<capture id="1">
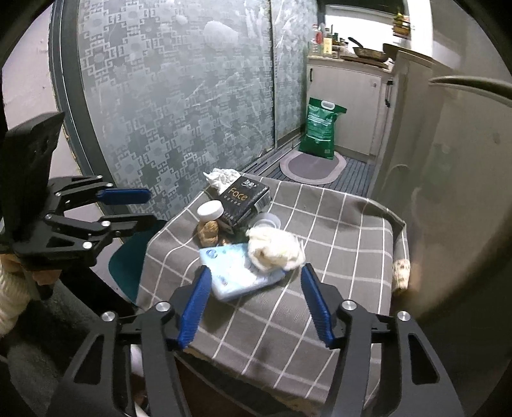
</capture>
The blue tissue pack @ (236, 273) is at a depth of 17.1 centimetres.
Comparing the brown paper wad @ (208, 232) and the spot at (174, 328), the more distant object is the brown paper wad @ (208, 232).
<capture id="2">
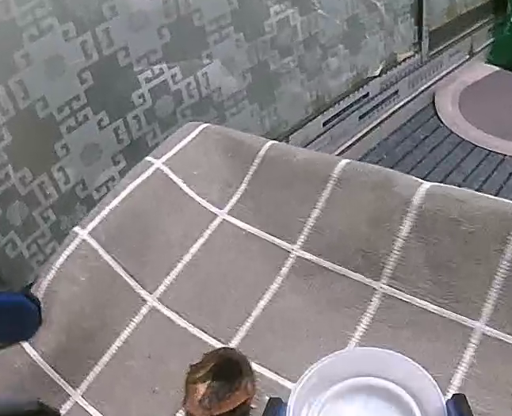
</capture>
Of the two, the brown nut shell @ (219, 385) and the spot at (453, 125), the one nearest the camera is the brown nut shell @ (219, 385).
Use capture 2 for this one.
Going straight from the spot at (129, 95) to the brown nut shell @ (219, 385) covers 49.9 centimetres.
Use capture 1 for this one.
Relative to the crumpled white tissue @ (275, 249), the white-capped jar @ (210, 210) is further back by 4.6 centimetres.
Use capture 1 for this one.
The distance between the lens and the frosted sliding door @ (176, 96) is 50.6 centimetres.
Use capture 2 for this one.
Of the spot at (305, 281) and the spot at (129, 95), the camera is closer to the spot at (305, 281).
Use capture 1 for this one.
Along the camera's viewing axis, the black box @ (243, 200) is 23.8 centimetres out.
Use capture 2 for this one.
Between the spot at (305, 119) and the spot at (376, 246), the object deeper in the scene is the spot at (305, 119).
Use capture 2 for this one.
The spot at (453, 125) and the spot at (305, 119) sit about 36.4 centimetres from each other.
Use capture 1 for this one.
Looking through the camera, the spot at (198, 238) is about 23.8 centimetres away.
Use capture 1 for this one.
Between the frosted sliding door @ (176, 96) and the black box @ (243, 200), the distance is 51.0 centimetres.
